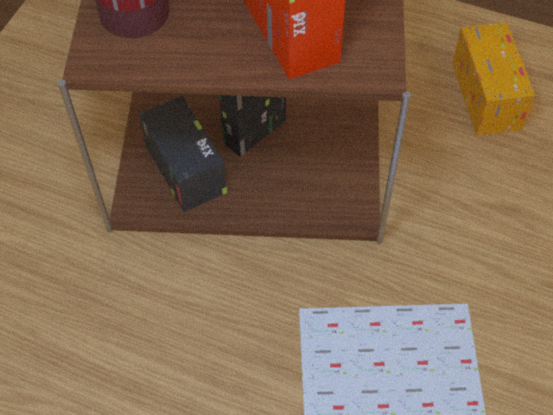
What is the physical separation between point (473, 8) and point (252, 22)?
0.545 m

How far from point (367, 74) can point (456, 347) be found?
0.365 meters

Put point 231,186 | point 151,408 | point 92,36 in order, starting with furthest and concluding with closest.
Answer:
point 231,186
point 151,408
point 92,36

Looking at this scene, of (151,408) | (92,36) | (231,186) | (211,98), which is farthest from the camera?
(211,98)

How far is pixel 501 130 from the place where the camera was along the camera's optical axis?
1.221 meters

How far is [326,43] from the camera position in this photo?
0.874 m

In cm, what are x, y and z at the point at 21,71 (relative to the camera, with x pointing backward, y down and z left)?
(-129.5, -20.2, 37.9)

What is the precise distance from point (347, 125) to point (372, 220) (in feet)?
0.516

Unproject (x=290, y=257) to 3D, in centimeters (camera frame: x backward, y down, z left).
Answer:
(-112.4, 6.4, -1.8)

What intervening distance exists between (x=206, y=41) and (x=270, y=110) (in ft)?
0.856

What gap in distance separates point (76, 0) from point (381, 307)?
27.38 inches

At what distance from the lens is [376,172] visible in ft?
3.874

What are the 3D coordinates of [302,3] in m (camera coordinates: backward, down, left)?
(-0.813, -0.190, -0.025)

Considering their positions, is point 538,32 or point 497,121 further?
point 538,32

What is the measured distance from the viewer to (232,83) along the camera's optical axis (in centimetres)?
89.5

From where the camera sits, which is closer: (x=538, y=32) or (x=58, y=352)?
(x=58, y=352)

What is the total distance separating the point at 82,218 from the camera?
1.157 metres

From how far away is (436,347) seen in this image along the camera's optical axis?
41.53 inches

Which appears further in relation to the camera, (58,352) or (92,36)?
(58,352)

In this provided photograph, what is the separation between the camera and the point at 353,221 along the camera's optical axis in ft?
3.737

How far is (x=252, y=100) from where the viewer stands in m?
1.123

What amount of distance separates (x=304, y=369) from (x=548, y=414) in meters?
0.287

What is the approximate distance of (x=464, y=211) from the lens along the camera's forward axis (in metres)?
1.159
